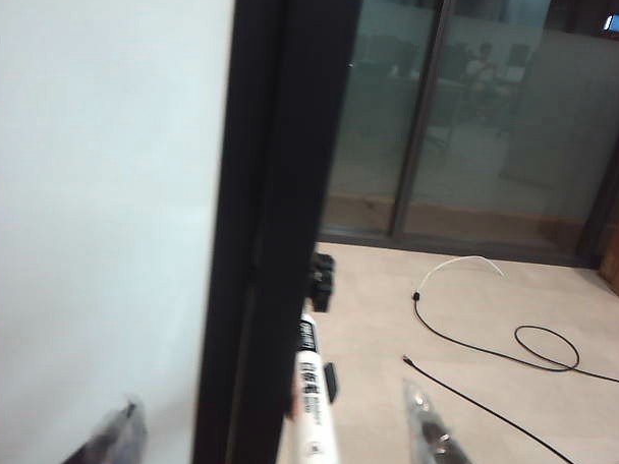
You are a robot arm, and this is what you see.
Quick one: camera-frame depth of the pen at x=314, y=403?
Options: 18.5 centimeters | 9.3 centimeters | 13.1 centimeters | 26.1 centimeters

18.5 centimeters

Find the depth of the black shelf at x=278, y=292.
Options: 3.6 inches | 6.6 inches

6.6 inches

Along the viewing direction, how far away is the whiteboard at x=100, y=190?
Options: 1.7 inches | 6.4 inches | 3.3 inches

6.4 inches

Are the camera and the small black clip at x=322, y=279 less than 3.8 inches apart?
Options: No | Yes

No

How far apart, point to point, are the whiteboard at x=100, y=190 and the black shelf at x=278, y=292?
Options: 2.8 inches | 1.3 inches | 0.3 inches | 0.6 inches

2.8 inches

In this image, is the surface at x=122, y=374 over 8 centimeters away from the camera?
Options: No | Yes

Yes

